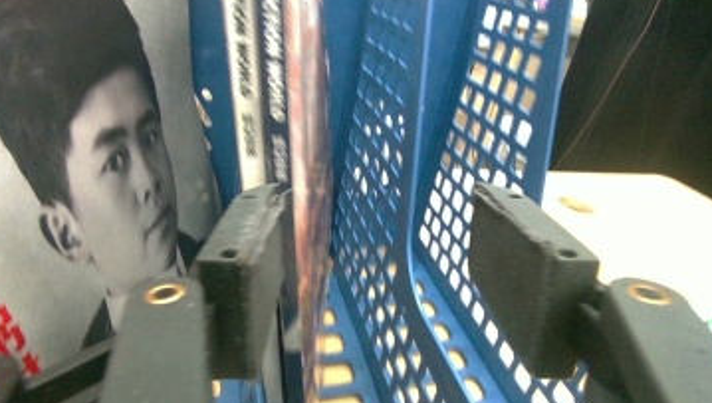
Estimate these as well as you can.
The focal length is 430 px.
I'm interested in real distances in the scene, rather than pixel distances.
point-to-point distance the spot at pixel <14, 239>–the spot at pixel <123, 203>: 0.061 metres.
the spot at pixel <419, 336> depth (from camera): 0.214 metres.
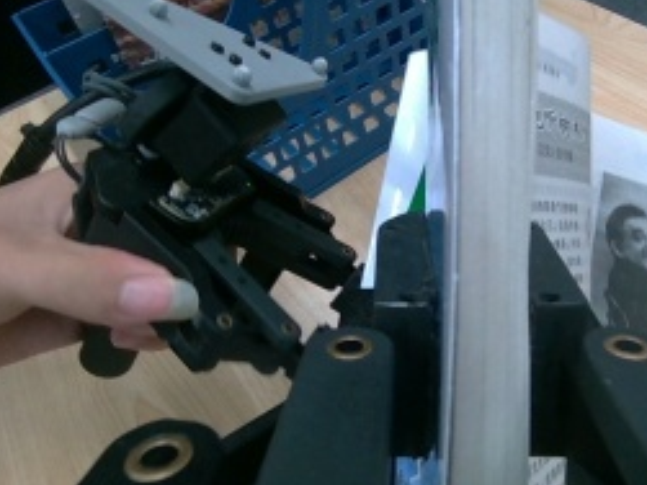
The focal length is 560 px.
point-to-point distance the spot at pixel <485, 248>–the spot at pixel <485, 78>: 0.019 metres.
the spot at pixel <485, 248> depth (from camera): 0.061 metres.
